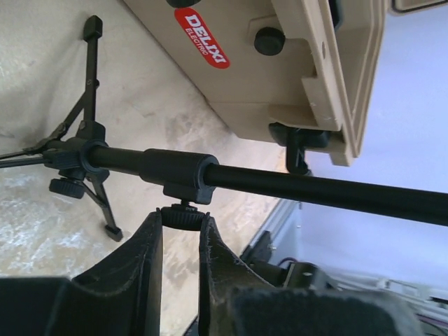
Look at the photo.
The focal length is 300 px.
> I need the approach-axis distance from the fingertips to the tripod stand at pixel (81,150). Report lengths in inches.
2.0in.
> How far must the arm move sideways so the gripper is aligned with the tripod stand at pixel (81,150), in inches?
2.5in left.
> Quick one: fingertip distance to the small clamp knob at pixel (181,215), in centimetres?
1.6cm.
